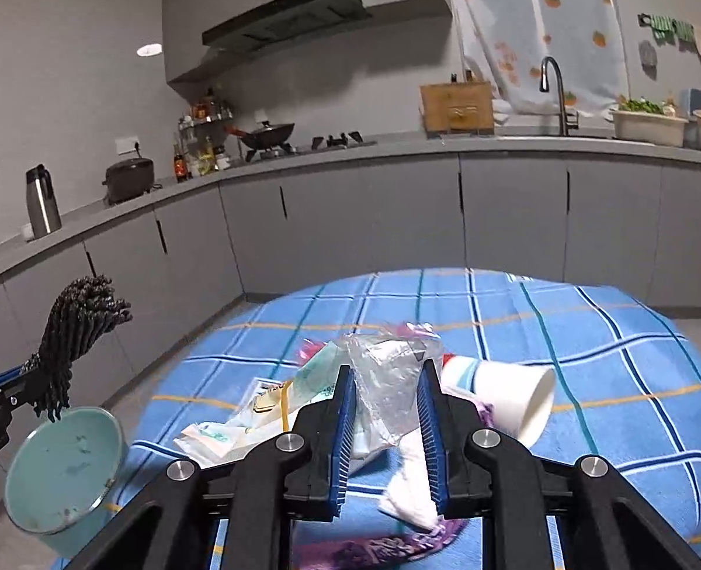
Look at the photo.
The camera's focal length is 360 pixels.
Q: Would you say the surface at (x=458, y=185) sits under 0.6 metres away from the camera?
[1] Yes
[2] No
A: 2
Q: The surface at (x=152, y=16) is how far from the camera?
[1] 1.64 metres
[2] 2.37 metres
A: 1
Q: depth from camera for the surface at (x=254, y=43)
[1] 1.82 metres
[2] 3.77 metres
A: 1
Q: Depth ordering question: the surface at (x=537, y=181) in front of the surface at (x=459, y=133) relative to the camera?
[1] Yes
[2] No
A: 1
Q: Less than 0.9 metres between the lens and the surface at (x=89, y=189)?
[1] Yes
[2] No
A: 2
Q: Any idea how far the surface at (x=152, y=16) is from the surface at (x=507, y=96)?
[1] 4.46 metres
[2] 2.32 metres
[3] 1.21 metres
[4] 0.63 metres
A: 2
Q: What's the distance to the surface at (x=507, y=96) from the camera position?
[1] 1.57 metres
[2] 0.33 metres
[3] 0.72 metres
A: 1
